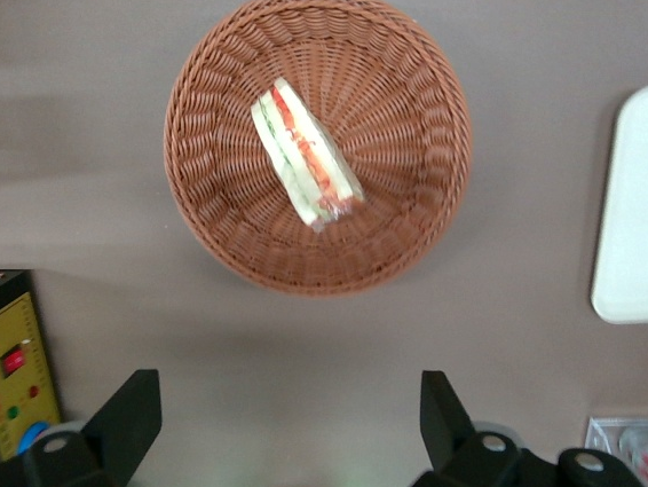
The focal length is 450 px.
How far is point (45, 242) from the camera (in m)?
0.514
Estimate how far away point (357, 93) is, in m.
0.440
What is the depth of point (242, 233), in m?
0.482
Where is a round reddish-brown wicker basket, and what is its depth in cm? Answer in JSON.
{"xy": [368, 72], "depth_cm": 43.7}
